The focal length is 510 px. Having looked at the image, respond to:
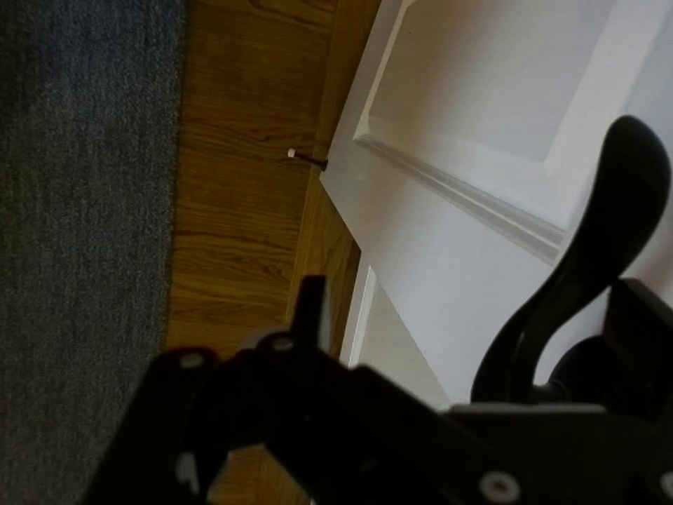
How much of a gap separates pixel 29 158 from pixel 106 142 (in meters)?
0.14

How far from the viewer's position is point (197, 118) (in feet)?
3.33

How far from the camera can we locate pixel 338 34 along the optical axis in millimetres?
1010

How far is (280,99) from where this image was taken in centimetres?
103.1

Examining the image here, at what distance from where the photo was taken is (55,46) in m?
0.94

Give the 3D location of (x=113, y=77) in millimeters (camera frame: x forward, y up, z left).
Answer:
(970, 319, 403)

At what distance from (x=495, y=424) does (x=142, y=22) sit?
3.404ft

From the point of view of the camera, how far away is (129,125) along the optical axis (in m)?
1.00

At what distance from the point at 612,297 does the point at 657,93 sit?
116 millimetres

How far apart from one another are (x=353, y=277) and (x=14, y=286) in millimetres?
675

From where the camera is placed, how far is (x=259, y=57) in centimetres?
100.1

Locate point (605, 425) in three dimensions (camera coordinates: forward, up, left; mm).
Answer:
(89, -31, -48)

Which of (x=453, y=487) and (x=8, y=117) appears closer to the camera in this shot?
(x=453, y=487)

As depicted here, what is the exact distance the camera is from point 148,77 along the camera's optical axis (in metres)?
0.98

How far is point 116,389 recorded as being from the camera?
1152mm

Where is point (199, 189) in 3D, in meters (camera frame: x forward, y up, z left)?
(1.056, 0.126, 0.273)

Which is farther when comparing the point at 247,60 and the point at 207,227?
the point at 207,227

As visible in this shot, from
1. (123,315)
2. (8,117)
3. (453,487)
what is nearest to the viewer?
(453,487)

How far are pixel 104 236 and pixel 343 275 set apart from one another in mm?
492

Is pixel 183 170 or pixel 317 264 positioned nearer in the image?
pixel 183 170

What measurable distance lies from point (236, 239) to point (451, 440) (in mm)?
1048

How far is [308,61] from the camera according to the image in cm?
101.7

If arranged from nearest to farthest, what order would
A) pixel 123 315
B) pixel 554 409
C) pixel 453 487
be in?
pixel 453 487
pixel 554 409
pixel 123 315
